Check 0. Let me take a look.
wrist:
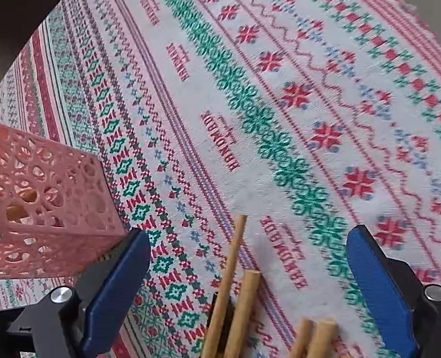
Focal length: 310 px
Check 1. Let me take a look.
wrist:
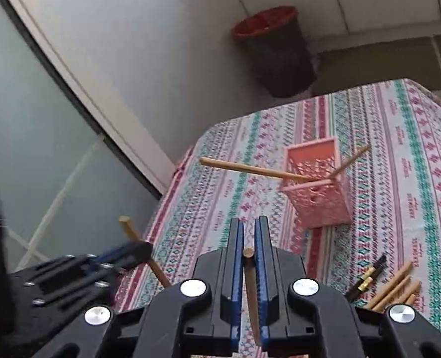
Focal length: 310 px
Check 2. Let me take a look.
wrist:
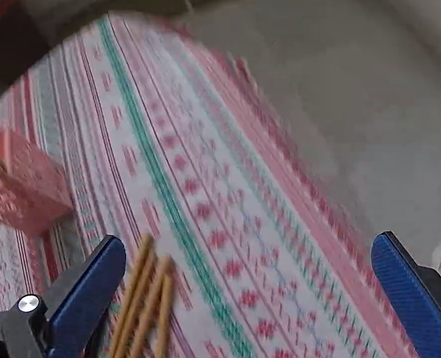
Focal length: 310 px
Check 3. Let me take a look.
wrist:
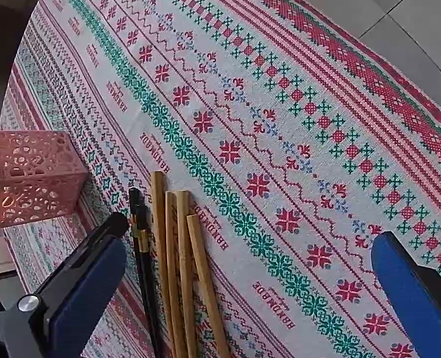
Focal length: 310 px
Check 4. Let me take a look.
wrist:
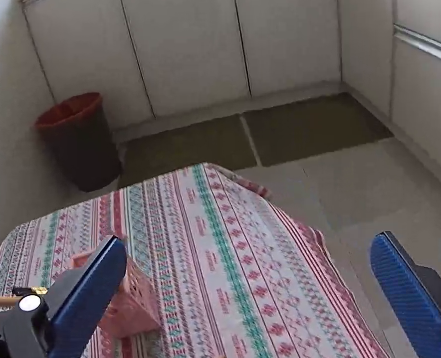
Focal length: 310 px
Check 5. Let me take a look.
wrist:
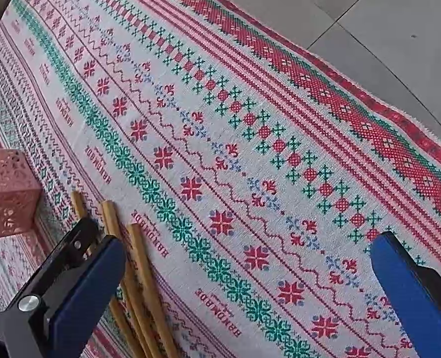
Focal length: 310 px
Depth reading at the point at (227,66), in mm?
Around 174 millimeters.
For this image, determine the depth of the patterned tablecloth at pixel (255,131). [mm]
Around 168 millimeters.
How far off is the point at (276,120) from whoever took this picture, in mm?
Around 161 millimeters.
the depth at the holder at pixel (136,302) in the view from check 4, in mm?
Around 310 millimeters.
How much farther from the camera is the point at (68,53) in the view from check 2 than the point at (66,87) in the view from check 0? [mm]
167 millimeters.
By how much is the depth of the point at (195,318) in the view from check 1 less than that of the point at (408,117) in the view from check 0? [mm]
57 millimeters.
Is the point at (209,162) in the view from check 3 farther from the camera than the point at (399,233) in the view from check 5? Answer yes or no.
Yes.
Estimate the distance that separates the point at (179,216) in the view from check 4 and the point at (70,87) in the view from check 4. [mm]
Around 922 millimeters.
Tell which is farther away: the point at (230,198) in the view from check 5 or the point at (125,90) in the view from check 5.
The point at (125,90) in the view from check 5.
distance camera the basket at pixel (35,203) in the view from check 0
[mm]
Around 140 millimeters.
